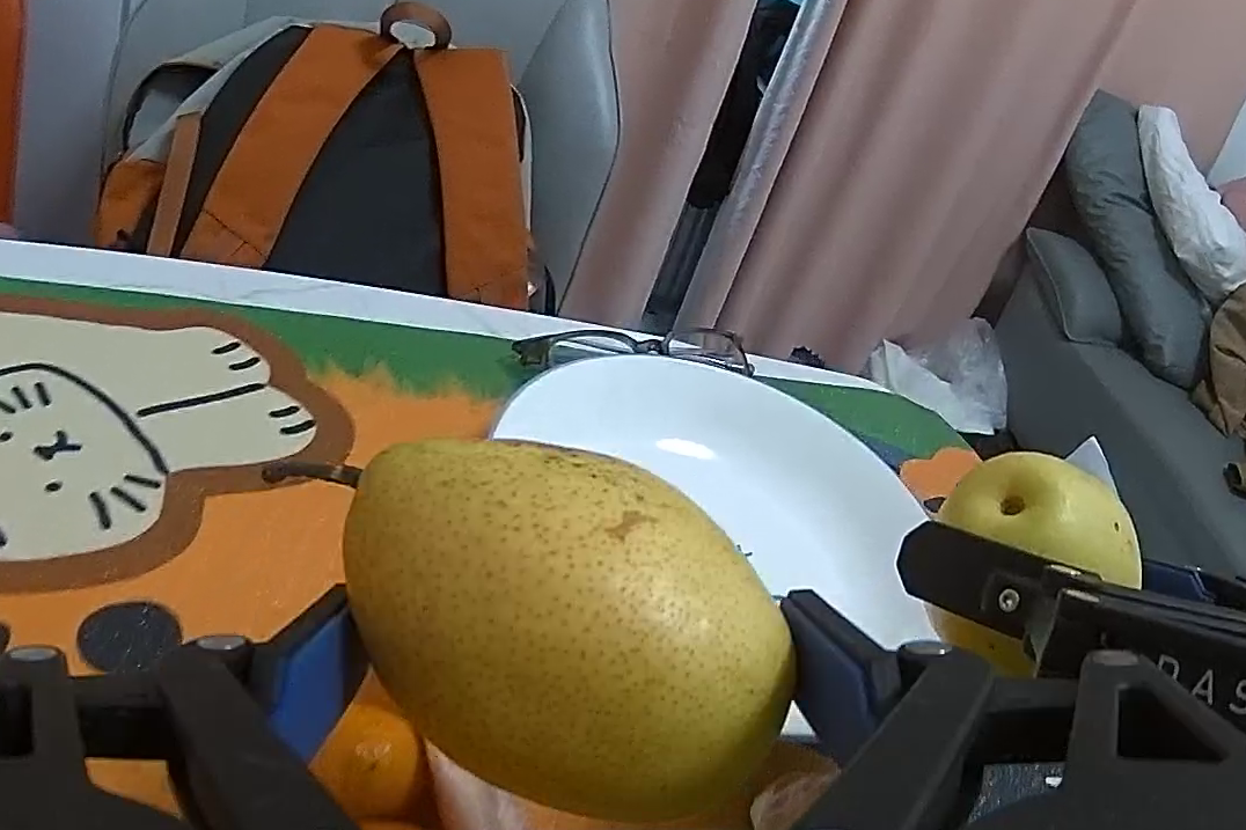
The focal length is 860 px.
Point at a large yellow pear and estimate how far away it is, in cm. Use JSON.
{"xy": [557, 616], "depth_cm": 11.0}
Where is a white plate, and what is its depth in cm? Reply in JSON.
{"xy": [820, 516], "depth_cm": 39.3}
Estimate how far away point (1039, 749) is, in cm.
8.3
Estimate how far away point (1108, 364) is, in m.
1.68
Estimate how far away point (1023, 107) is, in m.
1.67
